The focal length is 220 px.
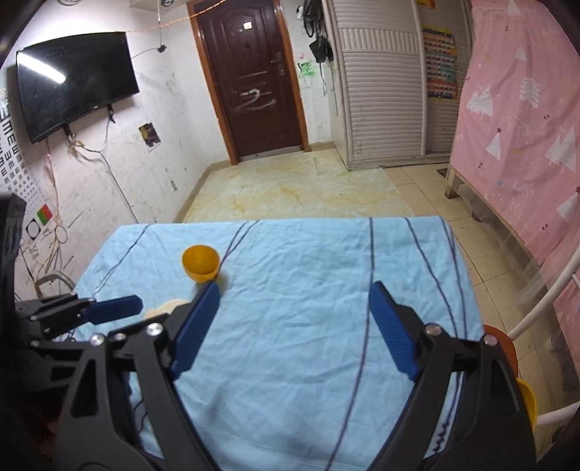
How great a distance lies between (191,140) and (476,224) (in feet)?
8.668

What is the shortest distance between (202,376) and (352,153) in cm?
189.2

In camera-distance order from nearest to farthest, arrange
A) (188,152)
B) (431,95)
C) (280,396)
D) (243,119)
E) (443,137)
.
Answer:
(280,396) → (431,95) → (443,137) → (188,152) → (243,119)

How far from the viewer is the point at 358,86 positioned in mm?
1396

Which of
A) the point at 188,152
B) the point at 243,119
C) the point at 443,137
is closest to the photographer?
the point at 443,137

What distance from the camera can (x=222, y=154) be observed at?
236.6 centimetres

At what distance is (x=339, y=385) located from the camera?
0.438ft

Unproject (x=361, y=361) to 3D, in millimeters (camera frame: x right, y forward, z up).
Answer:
(52, 144, -102)

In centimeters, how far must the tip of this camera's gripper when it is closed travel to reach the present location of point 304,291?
7.9

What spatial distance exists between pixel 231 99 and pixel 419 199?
2.019m

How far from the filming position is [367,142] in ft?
5.592

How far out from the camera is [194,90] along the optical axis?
72.28 inches

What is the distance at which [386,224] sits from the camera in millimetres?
243

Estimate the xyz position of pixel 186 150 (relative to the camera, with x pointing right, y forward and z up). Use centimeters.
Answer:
(-106.9, 194.7, 77.3)

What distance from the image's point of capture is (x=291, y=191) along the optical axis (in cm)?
178.2

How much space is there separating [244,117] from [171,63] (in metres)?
1.045

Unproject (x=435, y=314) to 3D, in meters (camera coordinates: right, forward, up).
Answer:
(0.121, 0.154, -0.074)

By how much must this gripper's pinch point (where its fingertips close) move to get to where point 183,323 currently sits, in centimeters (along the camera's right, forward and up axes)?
(-4.5, -5.4, -0.1)

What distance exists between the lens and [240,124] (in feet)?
7.148

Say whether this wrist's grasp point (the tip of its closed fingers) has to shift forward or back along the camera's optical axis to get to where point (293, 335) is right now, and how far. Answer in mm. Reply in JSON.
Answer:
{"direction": "forward", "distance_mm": 43}

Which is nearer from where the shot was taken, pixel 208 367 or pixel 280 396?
pixel 280 396

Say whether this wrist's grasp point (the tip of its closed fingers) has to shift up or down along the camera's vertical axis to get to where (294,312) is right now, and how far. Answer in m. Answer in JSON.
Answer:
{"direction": "down", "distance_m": 0.038}

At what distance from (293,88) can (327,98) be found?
357mm

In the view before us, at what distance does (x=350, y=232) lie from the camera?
243mm

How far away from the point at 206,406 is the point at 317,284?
153 mm

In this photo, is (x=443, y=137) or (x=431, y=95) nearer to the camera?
(x=431, y=95)

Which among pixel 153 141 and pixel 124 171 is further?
pixel 153 141
